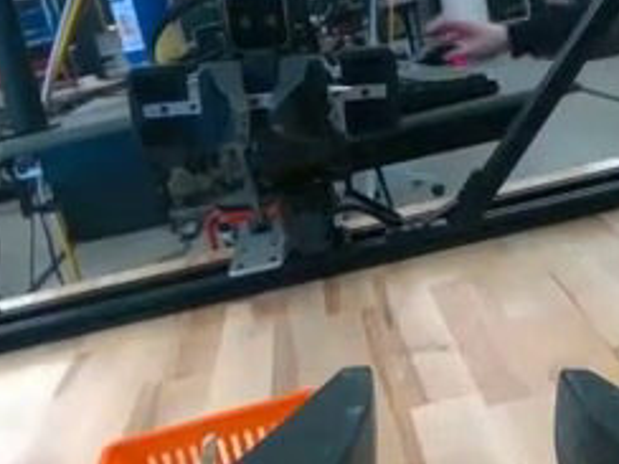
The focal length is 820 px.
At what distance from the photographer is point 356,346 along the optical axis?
559 millimetres

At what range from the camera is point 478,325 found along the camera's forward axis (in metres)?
0.541

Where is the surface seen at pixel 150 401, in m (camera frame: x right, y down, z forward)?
(-0.106, 0.116, 0.566)

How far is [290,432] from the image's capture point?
0.280ft

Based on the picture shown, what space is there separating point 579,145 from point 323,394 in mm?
762

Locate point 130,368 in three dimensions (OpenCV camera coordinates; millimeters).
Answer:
(-130, 102, 621)

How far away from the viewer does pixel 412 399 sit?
47.4 cm

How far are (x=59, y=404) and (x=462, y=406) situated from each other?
11.86 inches

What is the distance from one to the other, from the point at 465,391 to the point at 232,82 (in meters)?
0.272

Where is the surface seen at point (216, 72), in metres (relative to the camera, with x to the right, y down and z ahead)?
(-0.063, -0.111, 0.586)

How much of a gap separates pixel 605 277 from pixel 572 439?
0.496m

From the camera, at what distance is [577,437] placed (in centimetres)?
9.1

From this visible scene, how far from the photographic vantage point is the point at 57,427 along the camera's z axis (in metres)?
0.568

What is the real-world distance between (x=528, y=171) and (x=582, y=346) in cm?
34.5

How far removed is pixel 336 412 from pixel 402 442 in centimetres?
36.2

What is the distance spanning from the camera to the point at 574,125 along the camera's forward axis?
2.630 feet

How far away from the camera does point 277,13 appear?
0.548 metres

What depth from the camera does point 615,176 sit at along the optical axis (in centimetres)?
74.4
